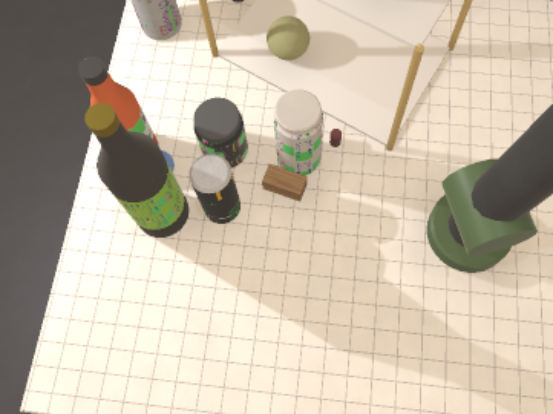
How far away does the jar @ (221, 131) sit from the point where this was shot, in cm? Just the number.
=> 83.2
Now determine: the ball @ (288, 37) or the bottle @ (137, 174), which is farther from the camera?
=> ball
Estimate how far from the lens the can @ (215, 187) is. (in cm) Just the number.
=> 77.7
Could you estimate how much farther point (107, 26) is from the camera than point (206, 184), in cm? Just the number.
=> 116.0
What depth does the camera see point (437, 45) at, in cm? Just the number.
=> 97.6
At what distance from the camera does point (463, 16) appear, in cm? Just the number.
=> 89.3
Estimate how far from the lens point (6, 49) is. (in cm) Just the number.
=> 192.6
